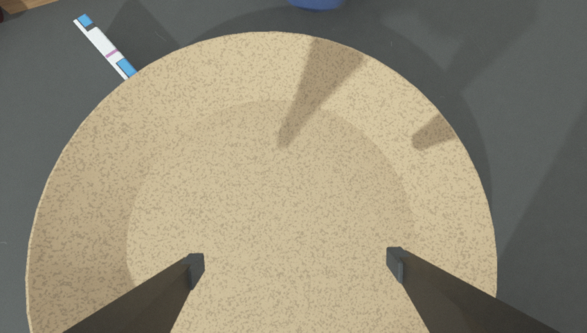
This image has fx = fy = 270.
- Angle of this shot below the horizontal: 77 deg
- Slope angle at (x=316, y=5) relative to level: 82 deg
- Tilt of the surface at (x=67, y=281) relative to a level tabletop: 46 deg
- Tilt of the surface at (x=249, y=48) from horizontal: 49 deg
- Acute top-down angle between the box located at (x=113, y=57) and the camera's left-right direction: 47 deg
